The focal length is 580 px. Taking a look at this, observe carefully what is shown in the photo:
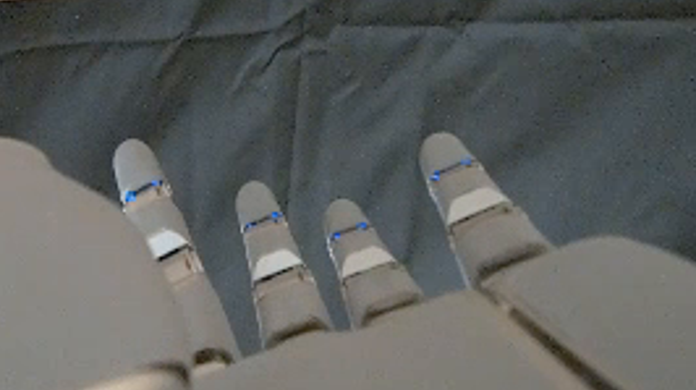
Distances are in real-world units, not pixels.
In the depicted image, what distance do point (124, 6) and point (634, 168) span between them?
44.7 centimetres

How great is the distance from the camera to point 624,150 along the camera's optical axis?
50.0 centimetres

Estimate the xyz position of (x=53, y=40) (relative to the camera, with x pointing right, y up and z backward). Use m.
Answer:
(-0.304, 0.149, -0.550)

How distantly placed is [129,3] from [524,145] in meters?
0.369

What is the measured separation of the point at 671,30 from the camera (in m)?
0.491

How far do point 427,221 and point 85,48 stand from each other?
362 millimetres

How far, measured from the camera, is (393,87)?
515 mm

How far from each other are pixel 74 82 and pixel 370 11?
0.297 meters

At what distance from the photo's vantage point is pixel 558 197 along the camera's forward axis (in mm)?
507

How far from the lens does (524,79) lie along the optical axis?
1.653 feet

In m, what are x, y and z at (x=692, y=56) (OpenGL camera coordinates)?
(0.229, 0.090, -0.491)

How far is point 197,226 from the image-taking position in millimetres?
541

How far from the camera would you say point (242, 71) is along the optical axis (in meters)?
0.527

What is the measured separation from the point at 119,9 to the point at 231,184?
19.8 cm

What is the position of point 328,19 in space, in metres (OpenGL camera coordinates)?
(-0.021, 0.139, -0.516)

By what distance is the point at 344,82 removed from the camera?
1.701ft

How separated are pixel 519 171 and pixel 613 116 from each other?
0.232 ft

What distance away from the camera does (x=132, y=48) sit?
21.20 inches
